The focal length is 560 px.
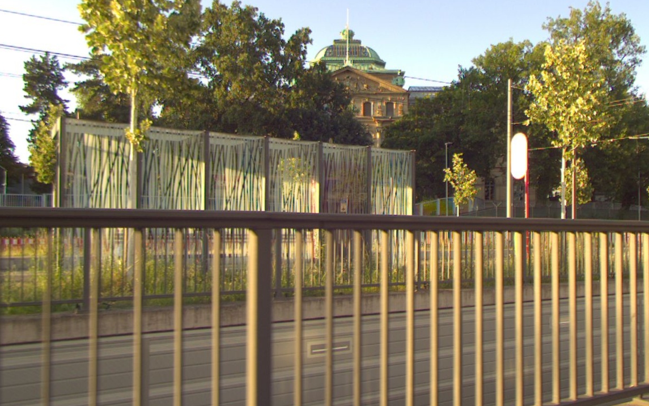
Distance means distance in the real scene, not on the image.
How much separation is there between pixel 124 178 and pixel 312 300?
3.26m

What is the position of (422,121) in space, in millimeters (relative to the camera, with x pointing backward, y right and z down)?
(-62104, 10902, -8725)

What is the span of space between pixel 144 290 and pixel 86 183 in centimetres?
326

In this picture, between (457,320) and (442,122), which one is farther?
(442,122)

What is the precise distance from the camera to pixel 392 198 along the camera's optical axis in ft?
40.8

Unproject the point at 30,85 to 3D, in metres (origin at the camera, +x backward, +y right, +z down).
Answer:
(-65.25, -33.84, -13.00)

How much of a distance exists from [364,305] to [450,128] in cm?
5315

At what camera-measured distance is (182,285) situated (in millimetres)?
7527

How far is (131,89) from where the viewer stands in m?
8.37

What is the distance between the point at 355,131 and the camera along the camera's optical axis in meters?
52.1

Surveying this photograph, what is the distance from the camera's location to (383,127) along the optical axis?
6620 centimetres

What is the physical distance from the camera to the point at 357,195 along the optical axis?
1211 centimetres

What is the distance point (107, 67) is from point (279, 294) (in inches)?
158

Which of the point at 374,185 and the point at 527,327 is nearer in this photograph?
the point at 527,327

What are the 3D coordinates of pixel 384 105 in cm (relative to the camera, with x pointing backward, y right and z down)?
(-7910, 847, -1326)

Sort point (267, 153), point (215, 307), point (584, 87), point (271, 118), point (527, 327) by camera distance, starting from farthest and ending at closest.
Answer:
point (271, 118) > point (584, 87) > point (267, 153) > point (527, 327) > point (215, 307)

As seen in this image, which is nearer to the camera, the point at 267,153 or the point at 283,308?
the point at 283,308

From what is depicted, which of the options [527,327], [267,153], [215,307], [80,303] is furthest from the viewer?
[267,153]

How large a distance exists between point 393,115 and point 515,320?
6993cm

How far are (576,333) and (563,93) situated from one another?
554cm

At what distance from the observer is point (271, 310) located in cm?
754

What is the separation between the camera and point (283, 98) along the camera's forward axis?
5189 cm

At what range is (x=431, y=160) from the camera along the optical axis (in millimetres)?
58874
